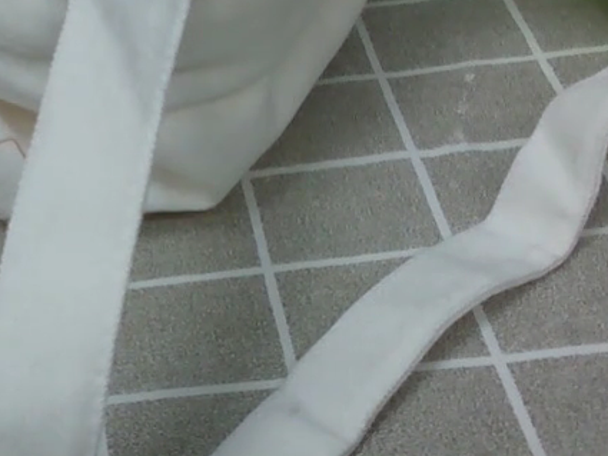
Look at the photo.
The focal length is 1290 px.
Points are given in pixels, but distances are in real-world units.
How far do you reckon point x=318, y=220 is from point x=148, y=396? About 3.0 inches.
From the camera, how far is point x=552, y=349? About 12.5 inches.
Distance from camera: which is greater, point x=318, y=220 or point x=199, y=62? Point x=318, y=220.
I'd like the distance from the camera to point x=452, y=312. About 12.5 inches.
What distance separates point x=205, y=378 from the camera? About 12.0 inches.
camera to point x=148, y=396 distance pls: About 11.9 inches.
